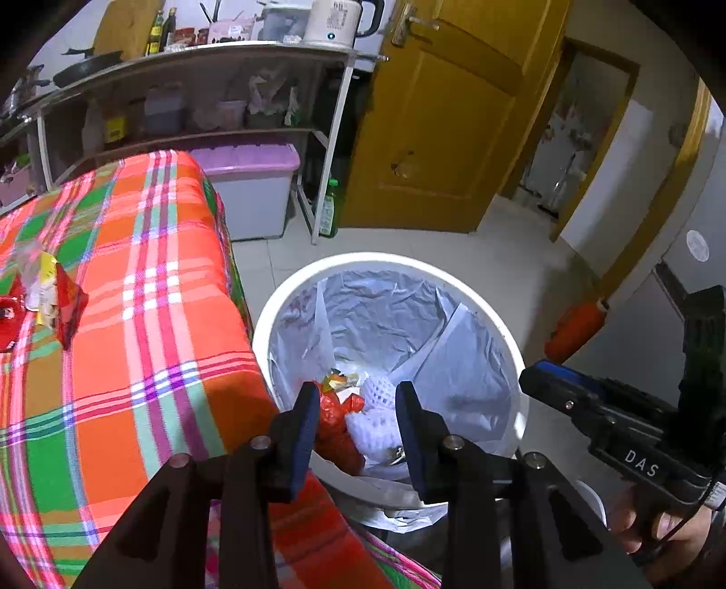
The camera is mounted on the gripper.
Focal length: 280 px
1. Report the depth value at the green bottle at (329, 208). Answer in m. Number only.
0.981
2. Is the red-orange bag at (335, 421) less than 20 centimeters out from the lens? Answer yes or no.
No
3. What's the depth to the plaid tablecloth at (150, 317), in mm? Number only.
131
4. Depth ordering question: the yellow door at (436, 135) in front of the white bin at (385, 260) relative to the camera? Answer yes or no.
No
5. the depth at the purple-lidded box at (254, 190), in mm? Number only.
802
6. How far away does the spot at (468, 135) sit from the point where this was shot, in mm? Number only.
944
